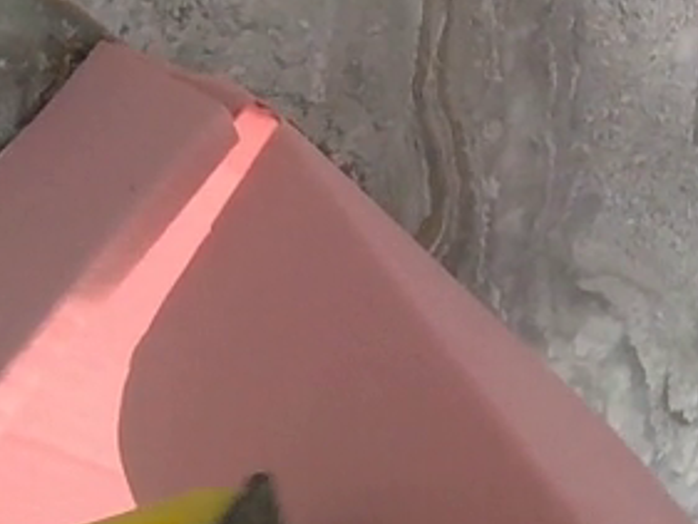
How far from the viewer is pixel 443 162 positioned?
0.723 feet

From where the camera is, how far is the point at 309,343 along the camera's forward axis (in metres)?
0.113

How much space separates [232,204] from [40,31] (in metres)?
0.046

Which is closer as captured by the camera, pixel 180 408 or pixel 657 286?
pixel 180 408

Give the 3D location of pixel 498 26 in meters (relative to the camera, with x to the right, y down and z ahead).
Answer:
(0.033, -0.052, 0.211)

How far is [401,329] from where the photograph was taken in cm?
10.5

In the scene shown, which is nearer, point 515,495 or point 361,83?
point 515,495

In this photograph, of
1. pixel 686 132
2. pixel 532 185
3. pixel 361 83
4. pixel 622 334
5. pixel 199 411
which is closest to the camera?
pixel 199 411

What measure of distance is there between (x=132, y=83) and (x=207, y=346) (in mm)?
46

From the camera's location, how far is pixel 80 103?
155 mm

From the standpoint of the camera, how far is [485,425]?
0.091 m

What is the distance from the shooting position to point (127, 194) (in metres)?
0.137

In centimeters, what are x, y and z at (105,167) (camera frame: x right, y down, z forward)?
(-3.3, -1.3, 14.3)

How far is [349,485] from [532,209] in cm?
16.0

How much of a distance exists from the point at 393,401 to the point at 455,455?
1.1 centimetres

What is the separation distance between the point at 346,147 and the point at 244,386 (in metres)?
0.092

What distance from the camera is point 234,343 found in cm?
12.3

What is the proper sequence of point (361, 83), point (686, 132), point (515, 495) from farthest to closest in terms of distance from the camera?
point (686, 132)
point (361, 83)
point (515, 495)

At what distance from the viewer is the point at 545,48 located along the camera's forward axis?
8.79 inches

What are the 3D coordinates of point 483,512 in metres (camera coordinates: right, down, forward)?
(0.012, 0.022, 0.086)

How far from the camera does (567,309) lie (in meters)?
0.276

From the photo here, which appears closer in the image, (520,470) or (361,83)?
(520,470)
